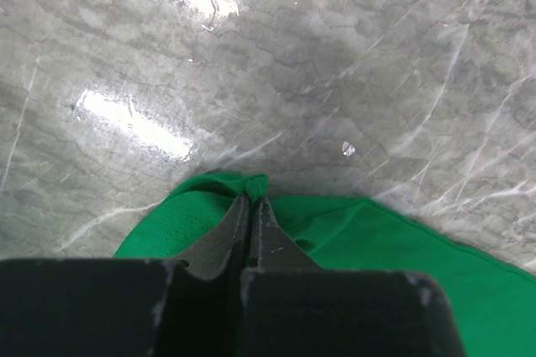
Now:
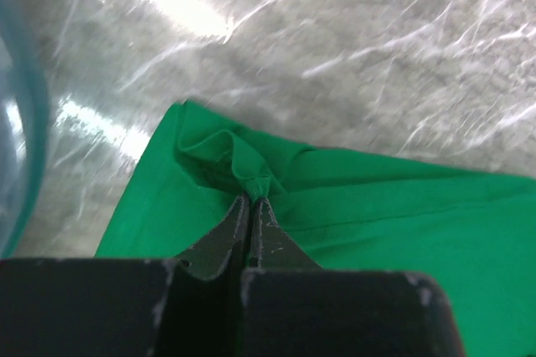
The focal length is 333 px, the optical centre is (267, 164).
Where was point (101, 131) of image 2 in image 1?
hidden
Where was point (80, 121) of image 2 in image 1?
hidden
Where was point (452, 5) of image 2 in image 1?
[432, 164]
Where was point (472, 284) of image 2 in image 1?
out of view
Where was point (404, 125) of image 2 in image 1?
hidden
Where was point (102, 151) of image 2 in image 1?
hidden
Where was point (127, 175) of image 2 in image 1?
hidden
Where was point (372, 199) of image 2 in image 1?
hidden
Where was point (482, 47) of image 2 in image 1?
[468, 205]
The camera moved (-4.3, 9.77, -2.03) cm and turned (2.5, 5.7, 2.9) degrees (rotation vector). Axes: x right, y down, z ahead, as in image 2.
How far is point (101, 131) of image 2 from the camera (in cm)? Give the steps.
Same point in image 1: hidden, so can't triangulate
Estimated depth ≈ 18.3 cm
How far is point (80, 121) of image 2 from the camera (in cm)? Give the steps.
Same point in image 1: hidden, so can't triangulate
Estimated depth ≈ 18.0 cm
